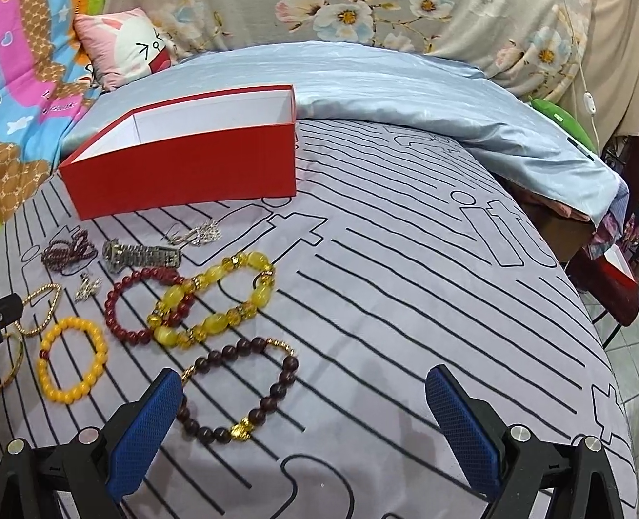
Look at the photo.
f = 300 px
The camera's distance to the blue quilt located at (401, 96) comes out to 45 cm.
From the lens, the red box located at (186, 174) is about 23 cm away.
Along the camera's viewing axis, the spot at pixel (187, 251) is 21 cm out.
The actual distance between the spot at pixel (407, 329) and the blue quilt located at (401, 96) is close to 44 cm.
